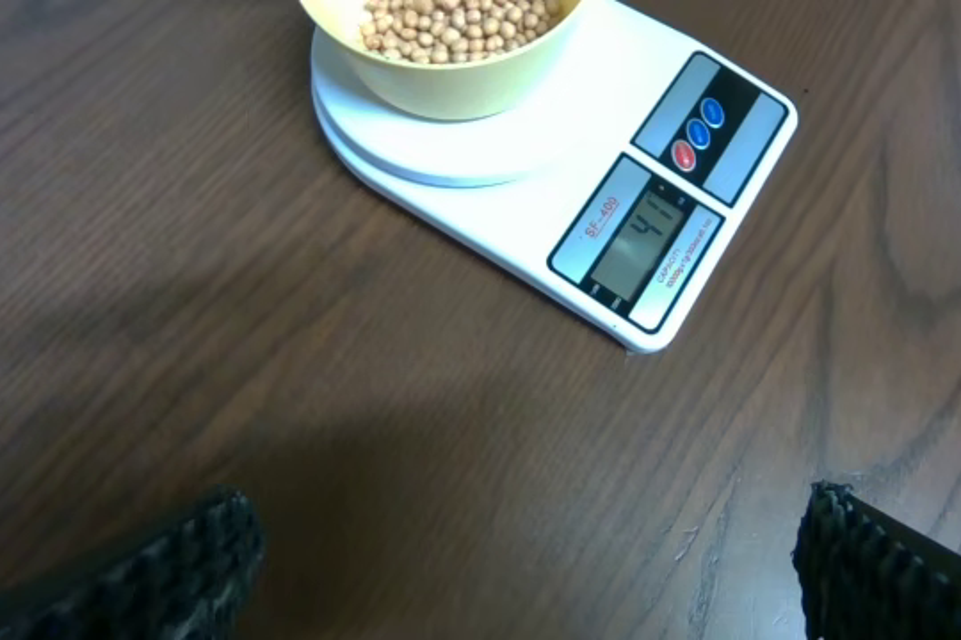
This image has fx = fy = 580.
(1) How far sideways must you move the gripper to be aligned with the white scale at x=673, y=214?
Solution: 6.2cm right.
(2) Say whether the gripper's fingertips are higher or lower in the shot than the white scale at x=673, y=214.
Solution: Lower.
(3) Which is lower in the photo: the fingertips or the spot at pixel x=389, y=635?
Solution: The spot at pixel x=389, y=635.
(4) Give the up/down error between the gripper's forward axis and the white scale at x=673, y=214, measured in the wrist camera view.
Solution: 0.2cm up.
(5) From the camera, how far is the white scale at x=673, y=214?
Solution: 25.5cm.
